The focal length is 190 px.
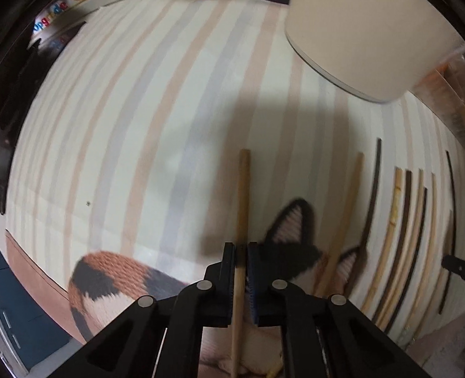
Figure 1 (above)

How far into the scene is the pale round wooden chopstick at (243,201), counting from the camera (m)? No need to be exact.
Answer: 0.14
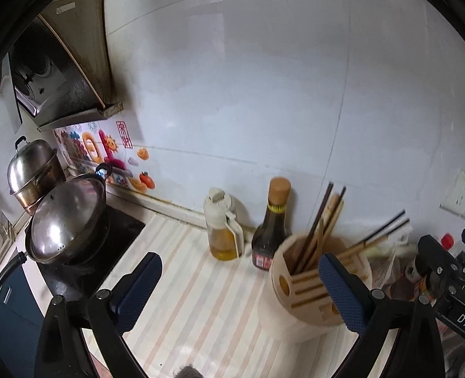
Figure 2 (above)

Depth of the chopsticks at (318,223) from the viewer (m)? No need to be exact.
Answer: 0.24
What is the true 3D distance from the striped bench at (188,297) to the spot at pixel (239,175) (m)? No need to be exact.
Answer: 0.29
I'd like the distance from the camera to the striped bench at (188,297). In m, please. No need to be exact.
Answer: 0.37
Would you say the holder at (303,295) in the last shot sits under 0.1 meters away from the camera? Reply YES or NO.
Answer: NO.
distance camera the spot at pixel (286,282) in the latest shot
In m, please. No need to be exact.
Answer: 0.21
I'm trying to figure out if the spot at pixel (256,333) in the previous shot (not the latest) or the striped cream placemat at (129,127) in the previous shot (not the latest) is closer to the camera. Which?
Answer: spot at pixel (256,333) in the previous shot (not the latest)
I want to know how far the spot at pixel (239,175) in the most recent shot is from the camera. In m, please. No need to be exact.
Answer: 0.37
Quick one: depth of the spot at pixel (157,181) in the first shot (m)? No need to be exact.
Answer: 0.15
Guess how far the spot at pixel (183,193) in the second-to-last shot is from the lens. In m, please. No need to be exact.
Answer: 0.14
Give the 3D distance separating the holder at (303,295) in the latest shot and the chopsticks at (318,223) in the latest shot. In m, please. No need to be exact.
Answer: 0.10
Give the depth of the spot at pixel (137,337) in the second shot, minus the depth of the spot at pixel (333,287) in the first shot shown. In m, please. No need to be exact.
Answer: 0.16
